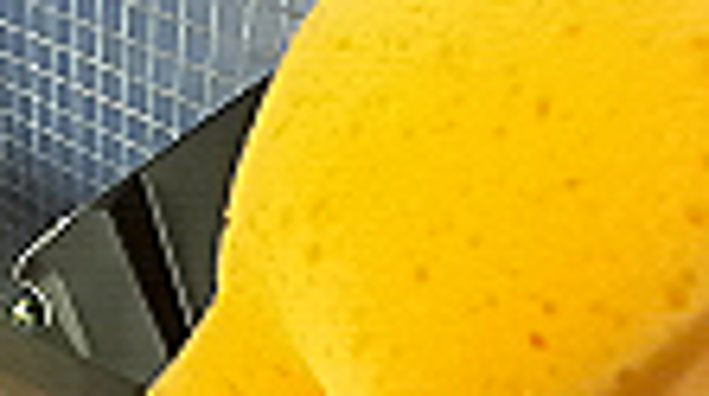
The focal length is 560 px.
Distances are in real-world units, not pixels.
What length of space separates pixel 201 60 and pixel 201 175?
30.6 centimetres

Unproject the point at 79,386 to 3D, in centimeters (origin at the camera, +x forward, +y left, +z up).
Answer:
(26.9, 13.8, -9.5)

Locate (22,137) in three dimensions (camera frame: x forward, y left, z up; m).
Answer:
(0.971, 0.595, 0.109)

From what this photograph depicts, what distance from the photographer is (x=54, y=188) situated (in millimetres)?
974

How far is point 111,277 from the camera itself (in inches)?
19.77

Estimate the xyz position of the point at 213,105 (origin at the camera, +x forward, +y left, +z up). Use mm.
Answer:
(738, 187, 123)

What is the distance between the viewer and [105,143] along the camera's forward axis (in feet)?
2.854

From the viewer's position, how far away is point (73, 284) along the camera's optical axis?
540 mm

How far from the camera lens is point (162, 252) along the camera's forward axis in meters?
0.511

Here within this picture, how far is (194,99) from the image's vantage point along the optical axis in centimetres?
75.0

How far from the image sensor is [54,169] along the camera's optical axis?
957mm

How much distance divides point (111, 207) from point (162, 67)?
333 mm

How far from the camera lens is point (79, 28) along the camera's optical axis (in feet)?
2.686

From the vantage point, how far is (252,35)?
675mm
